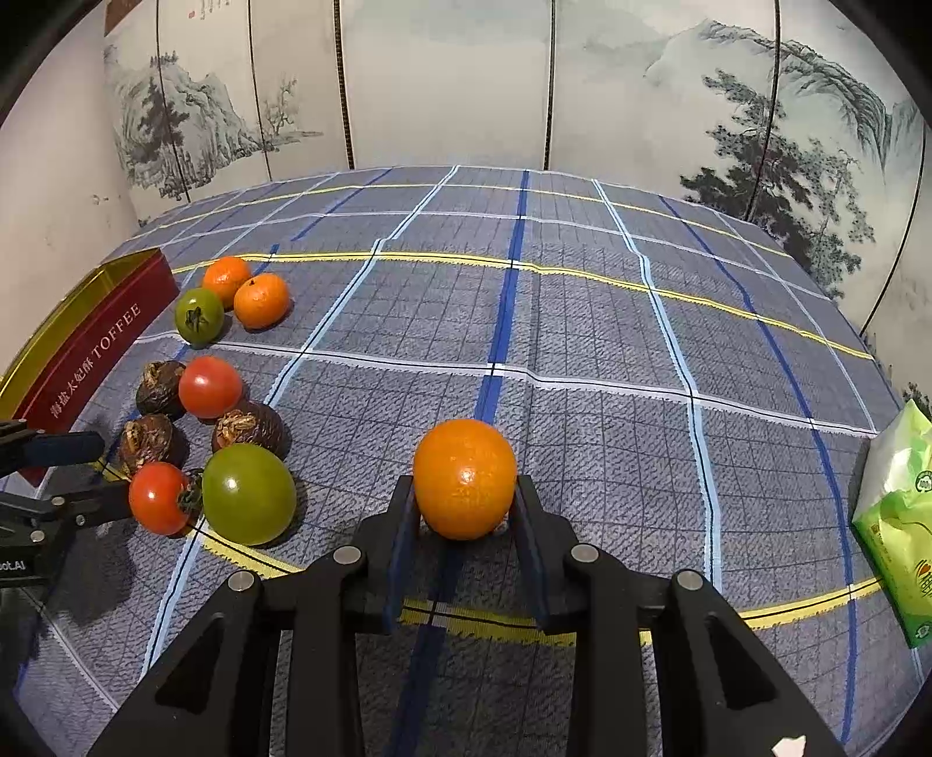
(1) If the aim is to nudge the green tomato at pixel [247, 487] so it ends up nearer the orange fruit at pixel [464, 463], should the gripper contact the green tomato at pixel [247, 487] on its left or right side from the camera's perspective?
Solution: Left
(2) If the image were flipped so that up becomes down, which side of the green tomato at pixel [247, 487] would the orange fruit at pixel [464, 463] be on, right or left?
Solution: Right
(3) Sorting detections by x descending, would the red tomato at pixel [211, 385] come after or before an object sitting exactly at the image centre?
Solution: After
(4) A laser rangefinder at the camera fires one pulse that strikes both the small orange at pixel [225, 274] and the orange fruit at pixel [464, 463]. Does the reflection off the small orange at pixel [225, 274] come back earlier?
Solution: No
